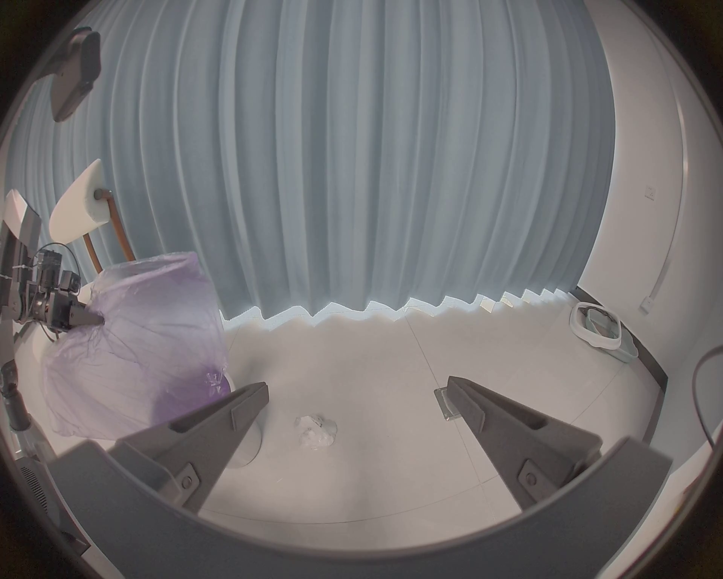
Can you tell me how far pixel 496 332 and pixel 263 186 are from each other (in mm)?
1156

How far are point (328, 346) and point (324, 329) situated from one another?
0.351ft

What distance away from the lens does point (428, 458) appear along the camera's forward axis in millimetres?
414

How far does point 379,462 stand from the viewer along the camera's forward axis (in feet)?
1.361

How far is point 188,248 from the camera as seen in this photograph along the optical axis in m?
0.657

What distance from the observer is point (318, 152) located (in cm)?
56.1

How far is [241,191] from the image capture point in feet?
1.789

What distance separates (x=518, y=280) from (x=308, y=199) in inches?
44.35

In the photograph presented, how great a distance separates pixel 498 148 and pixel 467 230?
1.188ft

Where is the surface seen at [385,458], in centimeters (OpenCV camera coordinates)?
(6.7, 45.0, 42.3)

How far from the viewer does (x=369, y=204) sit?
0.647m

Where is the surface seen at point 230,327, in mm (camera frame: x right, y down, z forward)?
(-625, 176, 828)

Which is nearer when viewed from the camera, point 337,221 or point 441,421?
point 441,421

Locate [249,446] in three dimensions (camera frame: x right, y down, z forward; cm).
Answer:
(-28.8, 40.5, 38.2)

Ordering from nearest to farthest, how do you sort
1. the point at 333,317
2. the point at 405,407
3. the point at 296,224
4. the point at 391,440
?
the point at 391,440 → the point at 405,407 → the point at 296,224 → the point at 333,317

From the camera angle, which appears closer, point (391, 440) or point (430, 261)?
point (391, 440)

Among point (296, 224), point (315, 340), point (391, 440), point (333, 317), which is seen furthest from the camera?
point (333, 317)

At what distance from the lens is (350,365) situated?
0.689 meters

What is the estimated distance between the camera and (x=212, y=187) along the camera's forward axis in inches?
22.04

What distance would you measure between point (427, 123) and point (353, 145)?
0.867ft

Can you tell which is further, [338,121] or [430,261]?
[430,261]

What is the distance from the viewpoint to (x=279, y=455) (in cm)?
41.5

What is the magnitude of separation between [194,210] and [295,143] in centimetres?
43.2
